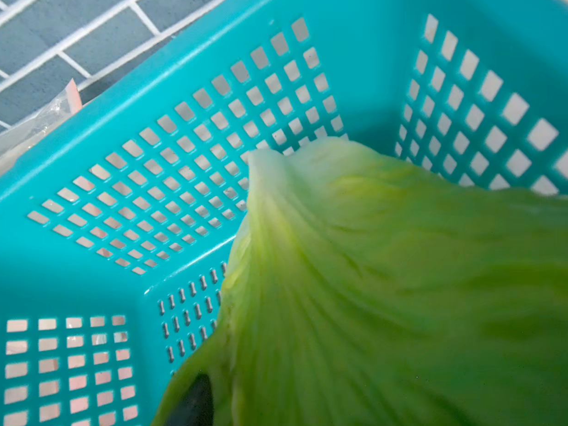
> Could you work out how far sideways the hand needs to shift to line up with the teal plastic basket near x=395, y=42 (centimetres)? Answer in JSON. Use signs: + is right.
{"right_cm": 4.9}
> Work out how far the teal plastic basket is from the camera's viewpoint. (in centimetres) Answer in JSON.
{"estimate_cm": 13.4}
